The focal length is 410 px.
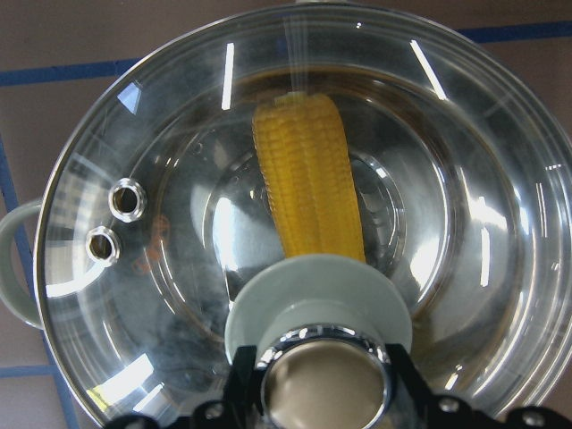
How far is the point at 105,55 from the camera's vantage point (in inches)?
11.17

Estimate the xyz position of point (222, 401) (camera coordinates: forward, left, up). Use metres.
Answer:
(0.114, 0.019, -0.053)

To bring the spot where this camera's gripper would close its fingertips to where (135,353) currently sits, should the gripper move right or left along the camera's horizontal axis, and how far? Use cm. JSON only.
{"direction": "left", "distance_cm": 9.3}

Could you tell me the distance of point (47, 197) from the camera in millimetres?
170

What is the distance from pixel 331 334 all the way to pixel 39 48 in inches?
11.12

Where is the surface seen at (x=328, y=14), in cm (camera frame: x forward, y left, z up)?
(16.4, -1.5, 7.8)

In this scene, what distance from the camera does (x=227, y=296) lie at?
0.909ft

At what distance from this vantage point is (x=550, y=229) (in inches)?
7.54

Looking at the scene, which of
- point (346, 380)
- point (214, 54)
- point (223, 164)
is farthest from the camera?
point (223, 164)

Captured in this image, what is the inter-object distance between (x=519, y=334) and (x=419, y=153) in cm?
11.3

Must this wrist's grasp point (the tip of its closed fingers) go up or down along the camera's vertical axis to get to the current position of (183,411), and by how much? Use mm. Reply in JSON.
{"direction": "down", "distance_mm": 46}

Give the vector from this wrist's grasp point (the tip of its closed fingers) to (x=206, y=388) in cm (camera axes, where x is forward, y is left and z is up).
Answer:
(7.4, 5.9, -4.0)

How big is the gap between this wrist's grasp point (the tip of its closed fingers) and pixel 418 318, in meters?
0.124

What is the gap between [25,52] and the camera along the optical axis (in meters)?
0.282

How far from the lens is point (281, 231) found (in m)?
0.232

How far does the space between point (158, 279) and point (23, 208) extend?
0.079m

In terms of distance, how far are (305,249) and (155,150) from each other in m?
0.093

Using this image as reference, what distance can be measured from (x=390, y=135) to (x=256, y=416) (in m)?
0.179

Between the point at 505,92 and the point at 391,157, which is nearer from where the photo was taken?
the point at 505,92

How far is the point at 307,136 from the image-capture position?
0.206 meters

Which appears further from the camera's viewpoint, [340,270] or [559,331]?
[559,331]

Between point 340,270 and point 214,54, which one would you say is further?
point 214,54

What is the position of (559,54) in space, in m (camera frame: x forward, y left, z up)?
(0.287, -0.187, 0.110)

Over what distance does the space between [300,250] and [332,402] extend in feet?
0.348

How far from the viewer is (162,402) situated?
8.52 inches

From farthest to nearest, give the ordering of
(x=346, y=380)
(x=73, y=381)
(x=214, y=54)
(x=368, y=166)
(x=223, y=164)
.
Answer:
(x=368, y=166), (x=223, y=164), (x=73, y=381), (x=214, y=54), (x=346, y=380)

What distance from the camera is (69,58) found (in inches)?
11.17
